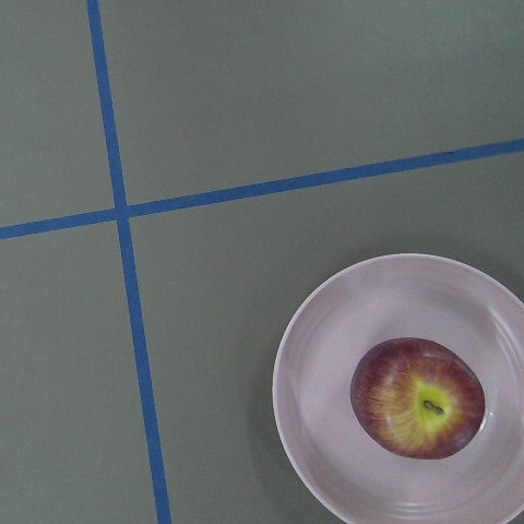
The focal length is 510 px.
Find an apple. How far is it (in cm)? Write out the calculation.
Position in the image: (416, 397)
Edge pixels: (375, 440), (458, 357)
Apparent span = sqrt((458 - 375)**2 + (440 - 357)**2) = 117 px
Actual span ~ 7.4 cm
Distance = focal length * actual span / apparent span = 510 * 7.4 / 117 = 32.3 cm
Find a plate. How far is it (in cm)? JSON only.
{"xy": [438, 299], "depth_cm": 38.1}
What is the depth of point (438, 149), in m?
0.406
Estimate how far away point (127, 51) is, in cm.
43.9
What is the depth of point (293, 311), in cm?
39.6
